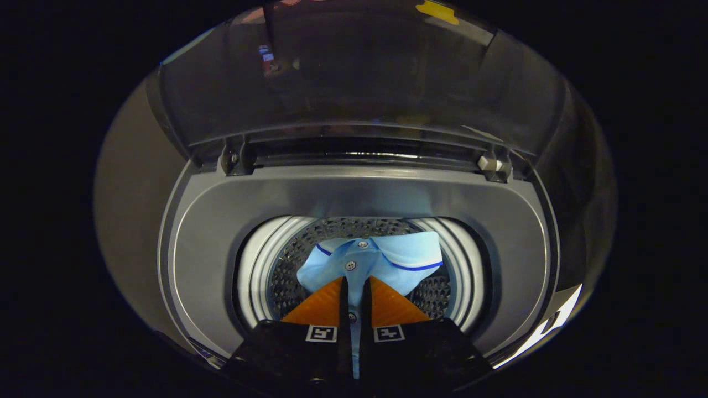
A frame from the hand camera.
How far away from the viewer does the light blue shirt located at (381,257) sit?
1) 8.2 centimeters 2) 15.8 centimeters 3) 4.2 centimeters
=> 2
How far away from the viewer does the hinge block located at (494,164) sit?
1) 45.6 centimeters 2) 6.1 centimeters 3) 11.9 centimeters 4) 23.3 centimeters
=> 3
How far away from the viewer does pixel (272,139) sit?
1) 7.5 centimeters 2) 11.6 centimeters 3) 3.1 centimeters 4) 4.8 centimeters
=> 2
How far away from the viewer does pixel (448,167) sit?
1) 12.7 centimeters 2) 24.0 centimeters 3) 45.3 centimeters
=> 1
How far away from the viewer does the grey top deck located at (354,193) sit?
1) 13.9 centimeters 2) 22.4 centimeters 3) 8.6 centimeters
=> 1
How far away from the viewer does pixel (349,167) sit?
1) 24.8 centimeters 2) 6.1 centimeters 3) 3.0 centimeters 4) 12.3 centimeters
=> 4
